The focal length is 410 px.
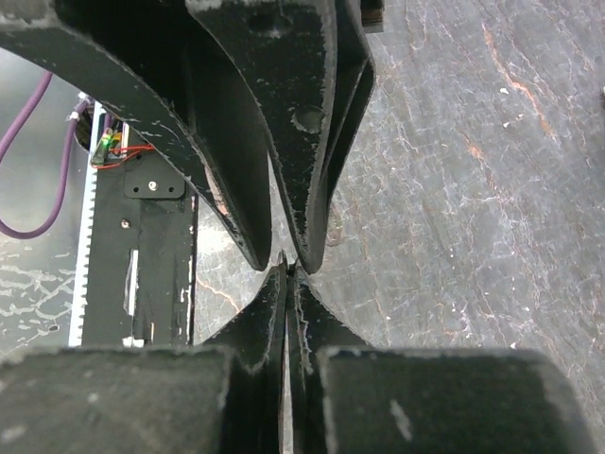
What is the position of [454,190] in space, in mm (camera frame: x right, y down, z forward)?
(180, -43, 489)

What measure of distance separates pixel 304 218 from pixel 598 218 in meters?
0.502

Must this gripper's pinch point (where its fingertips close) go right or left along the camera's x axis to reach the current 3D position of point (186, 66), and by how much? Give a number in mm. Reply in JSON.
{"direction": "left", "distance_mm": 25}

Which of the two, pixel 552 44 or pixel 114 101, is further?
pixel 552 44

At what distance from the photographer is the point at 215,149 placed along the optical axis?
0.120 metres

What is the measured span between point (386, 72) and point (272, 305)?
48.5 centimetres

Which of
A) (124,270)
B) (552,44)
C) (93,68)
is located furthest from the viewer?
(552,44)

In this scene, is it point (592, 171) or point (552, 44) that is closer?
point (592, 171)

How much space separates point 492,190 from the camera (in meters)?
0.492

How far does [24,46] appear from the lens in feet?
0.252

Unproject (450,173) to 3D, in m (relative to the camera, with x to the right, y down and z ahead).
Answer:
(0.177, -0.064, 0.494)

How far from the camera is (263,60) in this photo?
7.7cm

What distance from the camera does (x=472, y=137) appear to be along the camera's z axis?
0.506 meters

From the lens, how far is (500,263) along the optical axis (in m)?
0.472

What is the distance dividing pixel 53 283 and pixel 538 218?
0.557 m

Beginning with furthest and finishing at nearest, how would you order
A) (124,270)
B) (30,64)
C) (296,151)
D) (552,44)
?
(552,44) → (30,64) → (124,270) → (296,151)

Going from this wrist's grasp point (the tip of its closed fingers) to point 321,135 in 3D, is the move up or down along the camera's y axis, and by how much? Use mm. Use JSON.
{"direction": "up", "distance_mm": 40}

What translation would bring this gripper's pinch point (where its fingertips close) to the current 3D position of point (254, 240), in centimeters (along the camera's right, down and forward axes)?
(-1.2, -1.2, 0.4)

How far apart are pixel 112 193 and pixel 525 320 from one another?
48.6 cm

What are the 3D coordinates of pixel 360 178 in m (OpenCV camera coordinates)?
(0.069, -0.058, 0.487)

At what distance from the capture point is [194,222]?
0.463m

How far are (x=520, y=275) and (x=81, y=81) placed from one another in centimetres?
49.1

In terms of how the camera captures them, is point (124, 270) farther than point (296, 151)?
Yes

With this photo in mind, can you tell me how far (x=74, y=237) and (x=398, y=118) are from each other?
1.331 feet

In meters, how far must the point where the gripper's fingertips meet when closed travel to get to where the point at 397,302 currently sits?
0.332

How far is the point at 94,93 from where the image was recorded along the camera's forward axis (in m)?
0.094

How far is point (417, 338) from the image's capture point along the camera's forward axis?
448 millimetres
